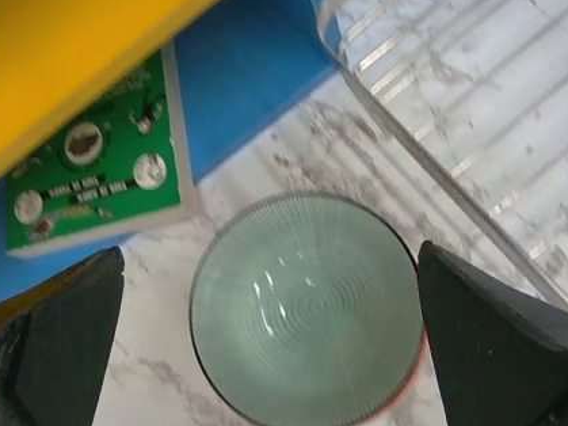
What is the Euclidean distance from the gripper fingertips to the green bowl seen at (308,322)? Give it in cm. 15.4 centimeters
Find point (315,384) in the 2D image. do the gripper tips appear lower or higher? higher
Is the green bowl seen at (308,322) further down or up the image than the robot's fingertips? down
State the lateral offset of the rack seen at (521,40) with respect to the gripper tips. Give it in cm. right by 15.9 centimeters
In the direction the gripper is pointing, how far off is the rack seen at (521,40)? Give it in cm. 20.7 centimeters
